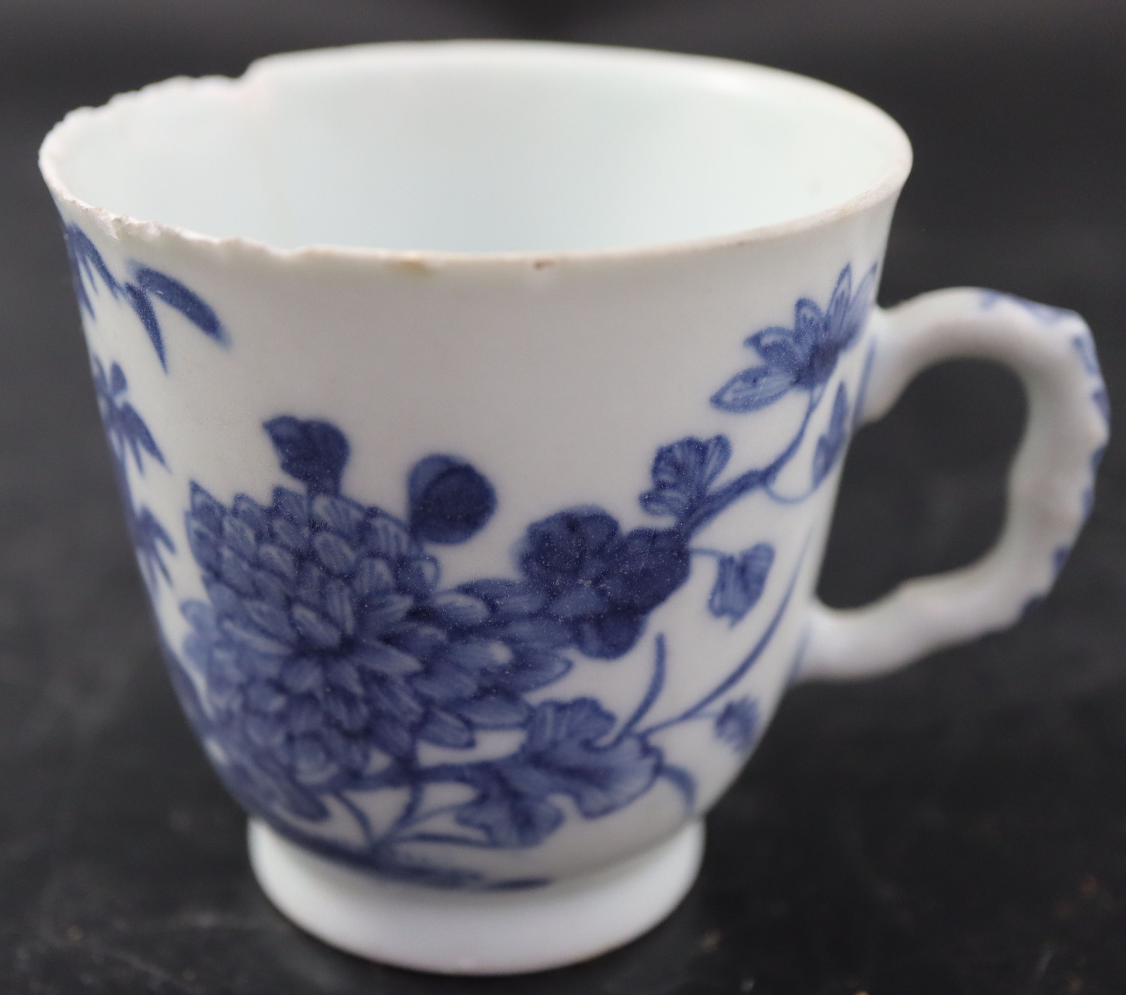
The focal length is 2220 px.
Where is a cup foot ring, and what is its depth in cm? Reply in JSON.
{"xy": [474, 914], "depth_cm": 18.1}
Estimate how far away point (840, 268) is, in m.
0.157
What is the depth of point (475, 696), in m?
0.160
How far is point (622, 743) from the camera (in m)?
0.167
